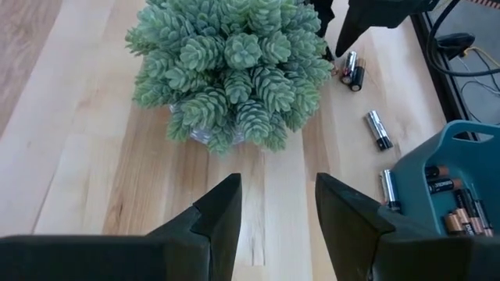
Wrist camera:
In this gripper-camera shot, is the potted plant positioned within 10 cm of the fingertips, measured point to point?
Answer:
yes
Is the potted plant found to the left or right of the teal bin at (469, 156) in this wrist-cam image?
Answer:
left
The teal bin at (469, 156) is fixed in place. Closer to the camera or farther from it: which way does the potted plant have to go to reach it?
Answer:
farther
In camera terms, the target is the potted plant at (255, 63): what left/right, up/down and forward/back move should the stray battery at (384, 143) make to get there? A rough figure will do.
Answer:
15 cm to the left, then 4 cm up, then 15 cm back
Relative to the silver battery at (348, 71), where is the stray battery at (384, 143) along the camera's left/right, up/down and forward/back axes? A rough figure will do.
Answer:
3 cm to the right, then 9 cm down, then 3 cm back
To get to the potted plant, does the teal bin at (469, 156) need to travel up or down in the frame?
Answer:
up
